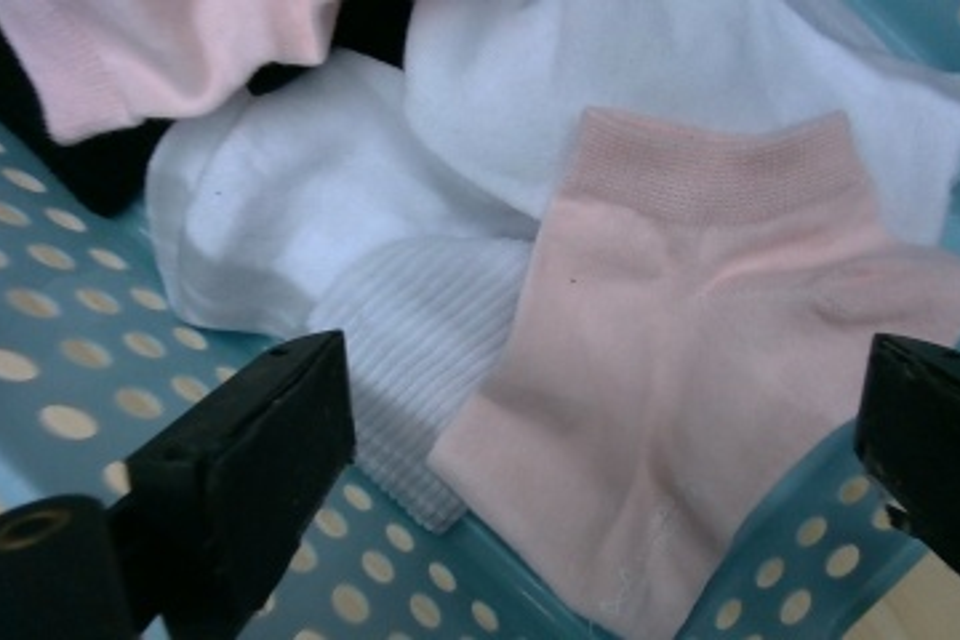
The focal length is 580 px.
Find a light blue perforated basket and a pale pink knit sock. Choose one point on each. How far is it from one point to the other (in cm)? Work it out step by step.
Light blue perforated basket: at (100, 366), depth ~ 11.9 cm
Pale pink knit sock: at (721, 276), depth ~ 14.3 cm
Offset in the image plane ~ 13.6 cm
Depth offset = 14.3 - 11.9 = 2.4 cm
Total distance = sqrt(offset in the image plane**2 + depth offset**2) = sqrt(13.6**2 + 2.4**2) = 13.8 cm
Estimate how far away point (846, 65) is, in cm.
14.7
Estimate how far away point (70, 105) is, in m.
0.144
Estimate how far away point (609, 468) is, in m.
0.145
